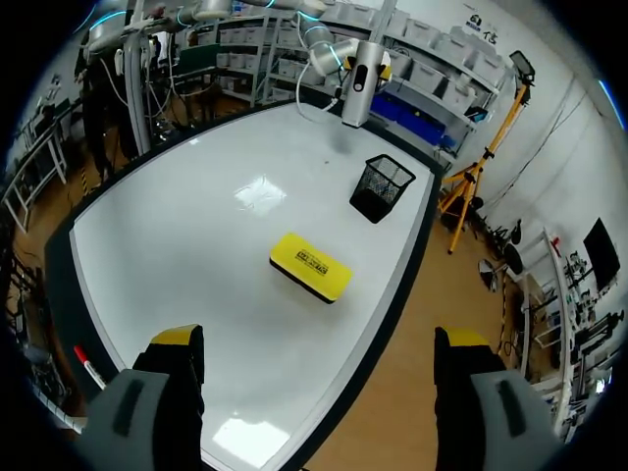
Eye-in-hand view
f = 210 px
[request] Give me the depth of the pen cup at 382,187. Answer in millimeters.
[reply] It's 330 millimeters away.
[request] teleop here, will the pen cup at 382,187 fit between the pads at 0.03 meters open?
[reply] Nope
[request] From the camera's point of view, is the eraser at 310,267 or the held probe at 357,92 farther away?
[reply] I'd go with the held probe.
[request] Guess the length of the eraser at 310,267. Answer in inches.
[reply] My estimate is 4.3 inches.
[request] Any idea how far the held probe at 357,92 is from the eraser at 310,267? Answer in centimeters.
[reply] About 32.3 centimeters, straight-line.
